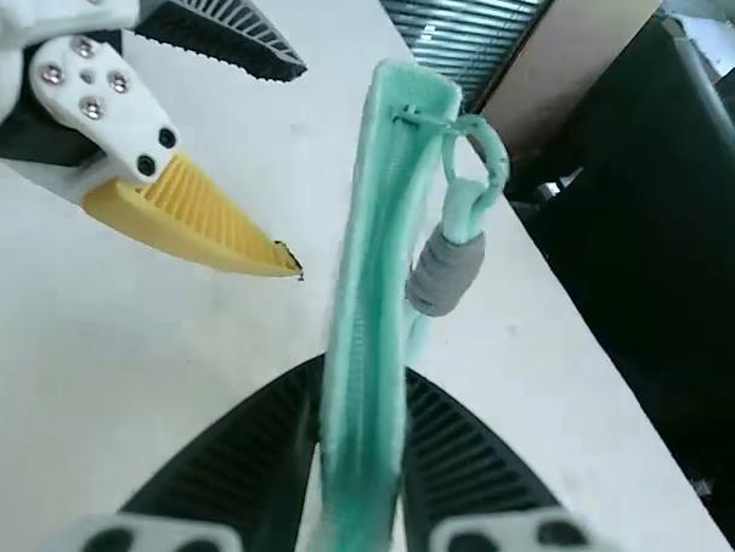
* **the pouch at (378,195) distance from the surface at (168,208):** 63 mm
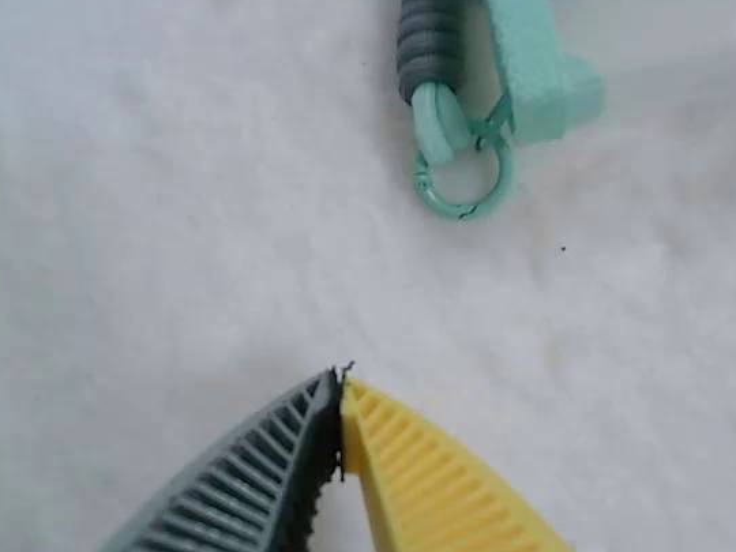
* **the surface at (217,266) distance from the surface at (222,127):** 36 mm
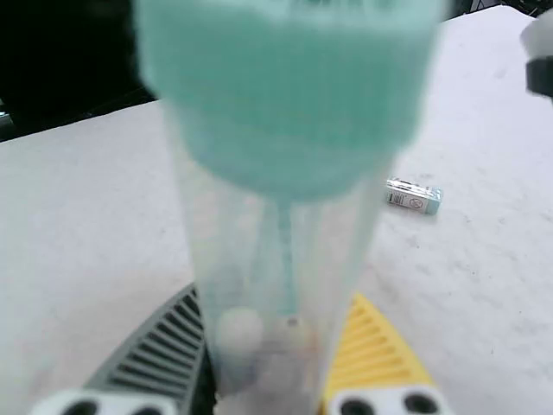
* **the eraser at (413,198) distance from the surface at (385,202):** 22 mm
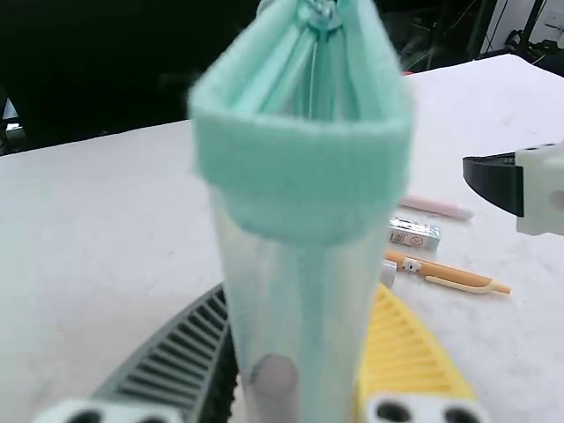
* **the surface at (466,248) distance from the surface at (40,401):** 321 mm
